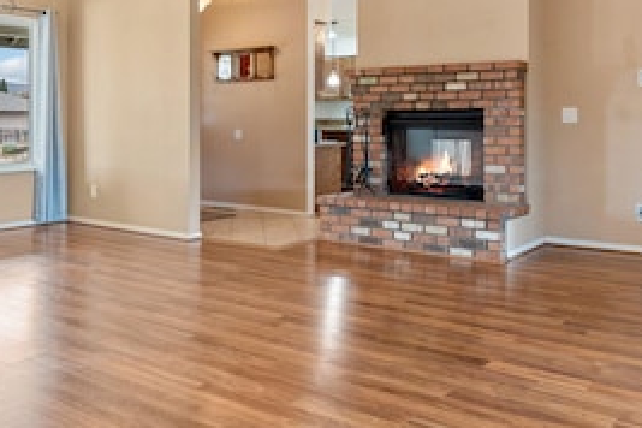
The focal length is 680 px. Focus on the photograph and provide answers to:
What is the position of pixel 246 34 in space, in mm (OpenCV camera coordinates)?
(-882, -2178, 7988)

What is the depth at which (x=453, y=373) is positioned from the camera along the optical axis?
9.91 feet

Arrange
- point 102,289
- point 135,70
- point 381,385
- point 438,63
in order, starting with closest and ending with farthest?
point 381,385 < point 102,289 < point 438,63 < point 135,70

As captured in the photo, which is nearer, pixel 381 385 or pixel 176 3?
pixel 381 385

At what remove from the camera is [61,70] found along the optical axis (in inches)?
281

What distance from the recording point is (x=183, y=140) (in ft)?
19.9

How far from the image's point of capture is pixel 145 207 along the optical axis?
6.59 metres

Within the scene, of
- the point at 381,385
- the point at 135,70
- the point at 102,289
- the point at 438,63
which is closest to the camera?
the point at 381,385

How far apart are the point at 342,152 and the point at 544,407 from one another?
601 centimetres

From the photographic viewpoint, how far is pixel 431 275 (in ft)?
15.7

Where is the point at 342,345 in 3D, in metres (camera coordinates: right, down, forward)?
(0.12, 0.60, 3.41)

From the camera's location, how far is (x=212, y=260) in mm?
5377

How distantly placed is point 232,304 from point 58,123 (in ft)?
12.8

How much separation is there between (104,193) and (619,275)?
4.91 metres

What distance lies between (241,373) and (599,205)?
3511mm

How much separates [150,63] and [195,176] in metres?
1.16

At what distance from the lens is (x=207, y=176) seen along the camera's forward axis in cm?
879

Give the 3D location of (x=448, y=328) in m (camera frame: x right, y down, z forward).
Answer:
(0.68, 0.57, 3.63)

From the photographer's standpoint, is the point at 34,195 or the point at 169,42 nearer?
the point at 169,42

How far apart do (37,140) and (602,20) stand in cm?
562

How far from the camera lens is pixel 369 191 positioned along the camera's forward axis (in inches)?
240

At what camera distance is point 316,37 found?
7.60 meters

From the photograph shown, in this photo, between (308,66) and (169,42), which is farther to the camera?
(308,66)
